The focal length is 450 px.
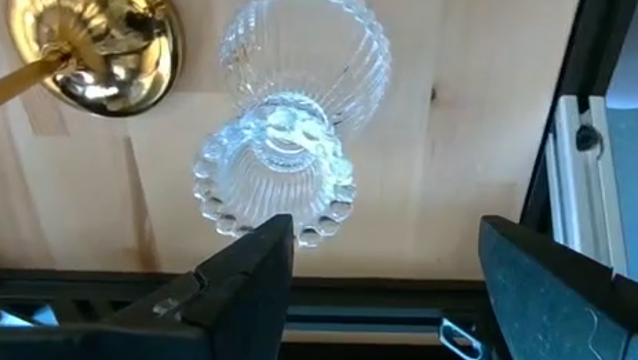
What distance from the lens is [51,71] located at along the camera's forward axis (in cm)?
14.9

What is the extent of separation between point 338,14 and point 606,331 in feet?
0.462

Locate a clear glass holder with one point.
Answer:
(281,120)

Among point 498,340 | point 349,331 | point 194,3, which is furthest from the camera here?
point 349,331

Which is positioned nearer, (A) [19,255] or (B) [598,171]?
(B) [598,171]

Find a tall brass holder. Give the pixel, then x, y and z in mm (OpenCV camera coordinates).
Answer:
[95, 31], at (-82, -55, 167)

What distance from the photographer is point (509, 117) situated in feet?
0.623

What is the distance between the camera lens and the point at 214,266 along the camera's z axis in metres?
0.079

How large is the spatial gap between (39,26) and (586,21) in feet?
0.684

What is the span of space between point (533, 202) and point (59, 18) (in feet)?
0.705

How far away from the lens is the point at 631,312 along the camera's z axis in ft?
0.195

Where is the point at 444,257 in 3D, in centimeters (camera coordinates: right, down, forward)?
(6.7, 4.1, 23.5)

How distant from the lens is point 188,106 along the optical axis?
195mm

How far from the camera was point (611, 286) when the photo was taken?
66 millimetres

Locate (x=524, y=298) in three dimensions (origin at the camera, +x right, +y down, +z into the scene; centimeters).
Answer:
(3.9, 2.2, 8.3)

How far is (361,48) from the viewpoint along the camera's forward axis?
0.173 meters

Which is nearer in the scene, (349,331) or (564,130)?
(564,130)

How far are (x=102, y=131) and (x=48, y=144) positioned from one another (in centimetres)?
2.7

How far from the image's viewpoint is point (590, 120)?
0.596ft
